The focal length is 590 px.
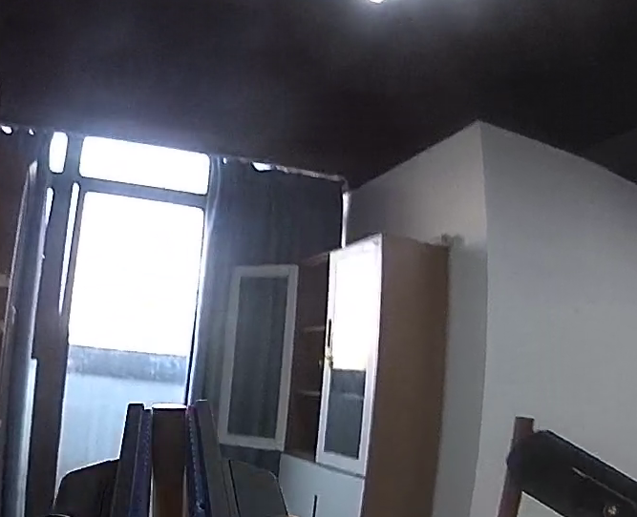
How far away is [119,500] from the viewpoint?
8.6cm

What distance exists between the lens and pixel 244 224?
11.203 ft

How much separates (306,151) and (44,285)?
172.8 centimetres

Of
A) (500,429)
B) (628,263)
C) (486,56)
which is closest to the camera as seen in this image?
(500,429)

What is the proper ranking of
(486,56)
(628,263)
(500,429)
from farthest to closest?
(628,263)
(486,56)
(500,429)

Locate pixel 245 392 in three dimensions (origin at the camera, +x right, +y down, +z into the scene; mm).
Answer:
(-387, 738, 3161)

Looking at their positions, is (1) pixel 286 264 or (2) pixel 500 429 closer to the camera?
(2) pixel 500 429

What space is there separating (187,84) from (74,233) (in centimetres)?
109.9

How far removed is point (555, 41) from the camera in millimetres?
2456

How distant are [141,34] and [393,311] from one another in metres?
1.70

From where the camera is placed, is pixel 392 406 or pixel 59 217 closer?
pixel 392 406

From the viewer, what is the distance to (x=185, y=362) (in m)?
3.33

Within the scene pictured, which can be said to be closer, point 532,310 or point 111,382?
point 532,310

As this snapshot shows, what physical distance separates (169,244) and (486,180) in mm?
1862

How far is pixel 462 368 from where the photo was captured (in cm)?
250.4

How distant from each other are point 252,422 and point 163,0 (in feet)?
7.22

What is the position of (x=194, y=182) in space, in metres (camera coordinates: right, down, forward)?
(-0.751, -0.469, 3.518)

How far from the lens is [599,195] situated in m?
2.90

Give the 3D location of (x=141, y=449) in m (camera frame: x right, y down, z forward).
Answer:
(-0.032, 0.036, 0.101)

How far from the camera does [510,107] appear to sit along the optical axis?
297.1 centimetres

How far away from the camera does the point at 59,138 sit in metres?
3.23

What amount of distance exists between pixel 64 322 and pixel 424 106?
231.4 cm

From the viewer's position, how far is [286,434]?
9.888 ft
